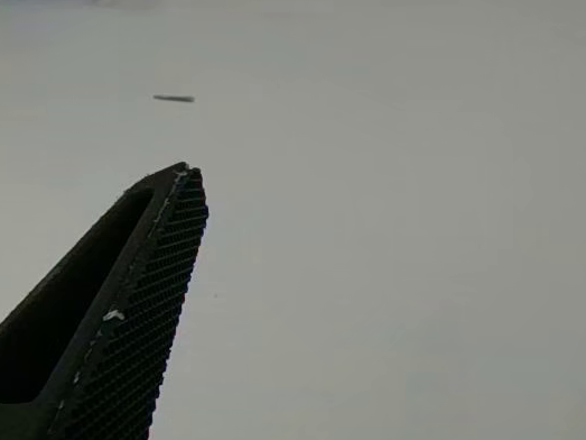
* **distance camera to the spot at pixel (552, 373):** 26.3 centimetres.
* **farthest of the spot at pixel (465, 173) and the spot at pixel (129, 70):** The spot at pixel (129, 70).
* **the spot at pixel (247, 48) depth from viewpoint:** 45.8 centimetres.
